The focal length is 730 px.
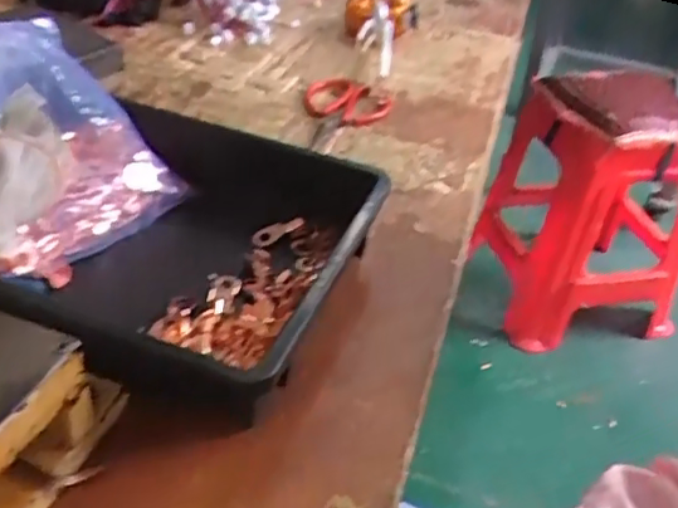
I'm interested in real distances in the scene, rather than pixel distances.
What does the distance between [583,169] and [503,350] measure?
1.251 ft

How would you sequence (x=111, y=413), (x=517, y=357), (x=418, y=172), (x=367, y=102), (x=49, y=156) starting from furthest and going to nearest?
(x=517, y=357) → (x=367, y=102) → (x=418, y=172) → (x=49, y=156) → (x=111, y=413)

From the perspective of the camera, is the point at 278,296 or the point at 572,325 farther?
the point at 572,325

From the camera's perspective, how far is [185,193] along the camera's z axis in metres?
0.595

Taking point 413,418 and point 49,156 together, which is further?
point 49,156

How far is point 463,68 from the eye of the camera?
2.758ft

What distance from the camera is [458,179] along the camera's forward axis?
0.670 m

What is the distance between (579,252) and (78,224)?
3.170 feet

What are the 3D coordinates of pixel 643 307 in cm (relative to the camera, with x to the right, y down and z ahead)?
(58.9, 10.3, 142.2)

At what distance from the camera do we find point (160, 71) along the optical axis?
792mm

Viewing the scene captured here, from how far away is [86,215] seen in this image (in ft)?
1.753

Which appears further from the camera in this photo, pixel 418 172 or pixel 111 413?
pixel 418 172

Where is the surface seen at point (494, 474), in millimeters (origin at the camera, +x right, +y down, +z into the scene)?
(254, 360, 1195)

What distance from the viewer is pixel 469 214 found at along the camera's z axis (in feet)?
2.101

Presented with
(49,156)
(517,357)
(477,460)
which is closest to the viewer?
(49,156)

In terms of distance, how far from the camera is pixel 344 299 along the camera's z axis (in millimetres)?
534

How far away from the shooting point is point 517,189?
1480 mm

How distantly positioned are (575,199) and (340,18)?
1.884ft

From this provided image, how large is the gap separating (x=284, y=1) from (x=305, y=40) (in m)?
0.070

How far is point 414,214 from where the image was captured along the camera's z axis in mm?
617

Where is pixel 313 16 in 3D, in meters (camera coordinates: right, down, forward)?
(-0.030, -0.284, 0.874)

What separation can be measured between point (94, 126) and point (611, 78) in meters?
1.028

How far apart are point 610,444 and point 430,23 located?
2.677 ft
